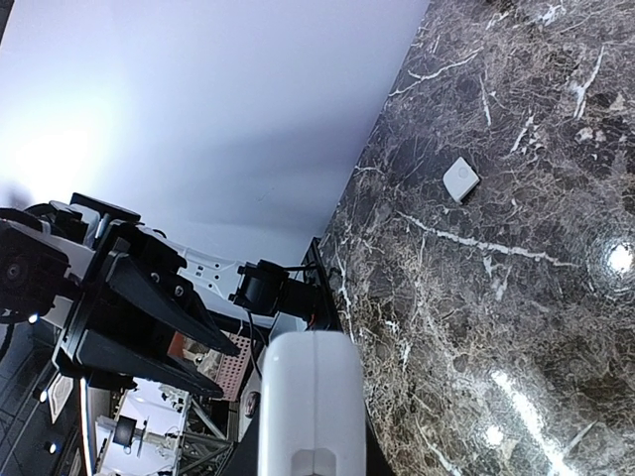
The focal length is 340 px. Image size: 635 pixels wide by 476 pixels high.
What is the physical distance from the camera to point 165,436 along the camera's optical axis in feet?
8.965

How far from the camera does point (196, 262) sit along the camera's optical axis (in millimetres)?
514

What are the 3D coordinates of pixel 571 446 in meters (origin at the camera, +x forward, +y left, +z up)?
(0.125, -0.147, -0.116)

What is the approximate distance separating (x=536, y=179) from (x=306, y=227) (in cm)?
56.5

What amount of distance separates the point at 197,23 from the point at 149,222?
0.450 metres

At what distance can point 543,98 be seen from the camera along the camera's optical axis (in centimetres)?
23.0

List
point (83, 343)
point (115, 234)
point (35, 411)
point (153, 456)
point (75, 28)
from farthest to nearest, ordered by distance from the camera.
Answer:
1. point (35, 411)
2. point (153, 456)
3. point (75, 28)
4. point (115, 234)
5. point (83, 343)

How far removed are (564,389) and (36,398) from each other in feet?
17.003

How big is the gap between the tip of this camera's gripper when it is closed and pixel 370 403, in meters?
0.283

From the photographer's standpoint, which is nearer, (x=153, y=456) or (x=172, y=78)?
(x=172, y=78)

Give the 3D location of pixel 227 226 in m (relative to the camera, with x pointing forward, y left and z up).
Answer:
(0.747, 0.180, 0.027)

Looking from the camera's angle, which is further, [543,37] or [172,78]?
[172,78]

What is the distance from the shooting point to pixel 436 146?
391mm

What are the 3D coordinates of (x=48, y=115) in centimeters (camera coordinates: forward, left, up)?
(59.1, 60.1, 28.5)

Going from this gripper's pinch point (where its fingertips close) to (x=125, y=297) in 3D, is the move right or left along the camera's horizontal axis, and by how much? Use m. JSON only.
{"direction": "left", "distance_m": 0.095}

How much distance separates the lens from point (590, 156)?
0.175 meters

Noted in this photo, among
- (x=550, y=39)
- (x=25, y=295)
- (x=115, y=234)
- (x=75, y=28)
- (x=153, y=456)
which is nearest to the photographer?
(x=25, y=295)

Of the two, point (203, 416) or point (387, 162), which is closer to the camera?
point (387, 162)

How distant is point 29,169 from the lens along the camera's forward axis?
0.634m

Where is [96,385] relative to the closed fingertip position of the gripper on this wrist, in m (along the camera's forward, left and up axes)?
(0.072, 0.128, -0.037)

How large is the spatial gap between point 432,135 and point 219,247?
20.85 inches

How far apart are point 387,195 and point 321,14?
16.16 inches

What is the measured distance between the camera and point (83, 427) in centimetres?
381.8

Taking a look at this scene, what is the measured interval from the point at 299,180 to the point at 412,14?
1.438ft

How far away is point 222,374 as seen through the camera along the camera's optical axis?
0.940 m

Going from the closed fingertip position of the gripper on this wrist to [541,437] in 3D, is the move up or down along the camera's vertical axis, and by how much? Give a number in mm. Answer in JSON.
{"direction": "down", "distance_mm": 68}

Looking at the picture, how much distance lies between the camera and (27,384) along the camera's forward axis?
314.6 centimetres
